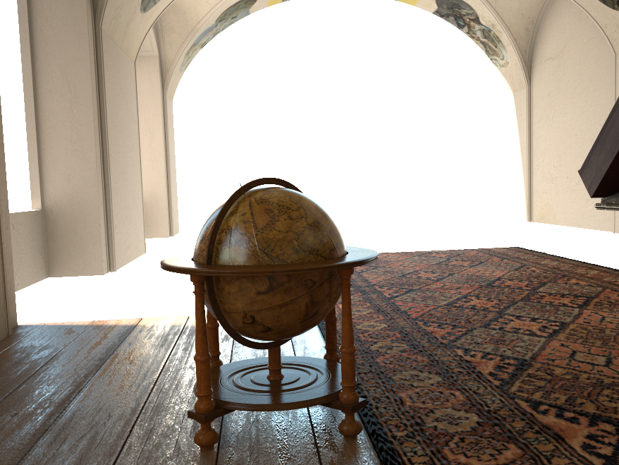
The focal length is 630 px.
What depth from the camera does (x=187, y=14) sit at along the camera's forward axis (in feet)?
57.2

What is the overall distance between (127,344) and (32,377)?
3.36 ft

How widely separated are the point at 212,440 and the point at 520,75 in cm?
1871

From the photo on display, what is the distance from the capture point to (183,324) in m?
6.44

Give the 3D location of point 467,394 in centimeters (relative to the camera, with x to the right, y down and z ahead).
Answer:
(101, 103, 397)

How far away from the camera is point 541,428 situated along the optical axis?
339cm

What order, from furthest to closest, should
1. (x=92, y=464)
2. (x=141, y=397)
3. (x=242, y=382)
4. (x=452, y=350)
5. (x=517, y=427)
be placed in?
(x=452, y=350)
(x=141, y=397)
(x=242, y=382)
(x=517, y=427)
(x=92, y=464)

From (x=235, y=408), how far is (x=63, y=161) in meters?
8.18

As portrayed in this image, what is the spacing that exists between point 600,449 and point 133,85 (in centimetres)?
1235

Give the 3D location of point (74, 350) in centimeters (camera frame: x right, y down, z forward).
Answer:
(-209, 105, 555)

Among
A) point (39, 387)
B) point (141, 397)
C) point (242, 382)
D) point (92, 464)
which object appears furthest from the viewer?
point (39, 387)

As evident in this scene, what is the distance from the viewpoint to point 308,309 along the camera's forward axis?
11.2 feet

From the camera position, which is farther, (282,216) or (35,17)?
(35,17)

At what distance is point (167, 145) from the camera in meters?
18.6

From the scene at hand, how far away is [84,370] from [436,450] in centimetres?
297

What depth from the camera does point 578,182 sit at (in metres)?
16.7

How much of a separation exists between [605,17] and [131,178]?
11.3m

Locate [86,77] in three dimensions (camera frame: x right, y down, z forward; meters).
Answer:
(-3.65, -2.54, 10.27)

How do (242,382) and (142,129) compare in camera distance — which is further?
(142,129)

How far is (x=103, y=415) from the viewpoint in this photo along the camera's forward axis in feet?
12.8

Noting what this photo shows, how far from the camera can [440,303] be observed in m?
6.96

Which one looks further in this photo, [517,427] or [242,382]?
[242,382]

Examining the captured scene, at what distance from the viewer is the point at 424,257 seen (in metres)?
11.3
